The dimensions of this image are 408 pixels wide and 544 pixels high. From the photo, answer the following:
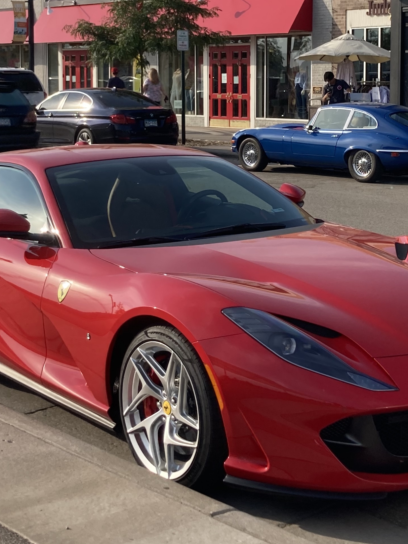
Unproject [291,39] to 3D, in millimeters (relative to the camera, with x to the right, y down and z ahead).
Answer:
(2687, -7125, 31636)

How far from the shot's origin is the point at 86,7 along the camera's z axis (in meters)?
38.6

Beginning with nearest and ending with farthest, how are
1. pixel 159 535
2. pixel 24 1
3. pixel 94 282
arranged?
pixel 159 535 < pixel 94 282 < pixel 24 1

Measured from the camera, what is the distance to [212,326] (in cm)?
410

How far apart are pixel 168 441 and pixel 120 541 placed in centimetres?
73

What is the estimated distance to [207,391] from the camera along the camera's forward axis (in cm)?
404

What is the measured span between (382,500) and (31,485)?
1.38 metres

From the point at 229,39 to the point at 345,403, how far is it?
100ft

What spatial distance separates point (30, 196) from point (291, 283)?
5.70 feet

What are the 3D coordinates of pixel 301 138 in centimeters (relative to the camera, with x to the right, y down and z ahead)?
(177, -240, 1880)

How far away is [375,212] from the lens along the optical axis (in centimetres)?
1357

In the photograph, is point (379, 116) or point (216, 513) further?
point (379, 116)

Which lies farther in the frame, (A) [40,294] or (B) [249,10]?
(B) [249,10]

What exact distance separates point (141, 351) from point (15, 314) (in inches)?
41.2

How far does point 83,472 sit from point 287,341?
37.7 inches

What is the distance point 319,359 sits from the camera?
3.96 meters

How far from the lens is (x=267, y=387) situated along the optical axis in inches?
154

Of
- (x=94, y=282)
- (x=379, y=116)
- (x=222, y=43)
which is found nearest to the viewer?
(x=94, y=282)

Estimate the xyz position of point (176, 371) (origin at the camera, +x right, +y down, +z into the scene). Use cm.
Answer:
(-11, 39, 426)

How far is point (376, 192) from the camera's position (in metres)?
16.3

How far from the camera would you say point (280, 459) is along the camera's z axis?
394cm

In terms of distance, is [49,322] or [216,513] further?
[49,322]

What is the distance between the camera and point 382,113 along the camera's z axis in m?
18.0
